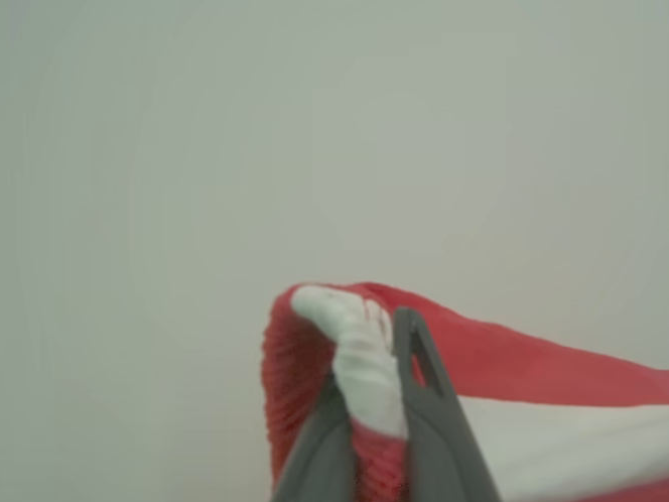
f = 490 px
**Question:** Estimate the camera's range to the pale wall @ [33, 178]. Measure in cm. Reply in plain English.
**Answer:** 25.8 centimeters or so.

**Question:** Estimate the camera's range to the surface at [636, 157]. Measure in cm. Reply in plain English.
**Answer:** 41.3 centimeters or so.

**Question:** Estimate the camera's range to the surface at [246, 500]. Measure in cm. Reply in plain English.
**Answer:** 28.4 centimeters or so.

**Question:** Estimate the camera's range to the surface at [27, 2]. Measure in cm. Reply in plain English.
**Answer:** 26.1 centimeters or so.

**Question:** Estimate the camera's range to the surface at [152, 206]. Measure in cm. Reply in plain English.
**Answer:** 27.6 centimeters or so.

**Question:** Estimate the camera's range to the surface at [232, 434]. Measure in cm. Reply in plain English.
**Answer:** 28.4 centimeters or so.

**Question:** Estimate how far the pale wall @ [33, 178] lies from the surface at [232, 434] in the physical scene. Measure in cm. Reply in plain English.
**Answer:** 17.0 centimeters or so.

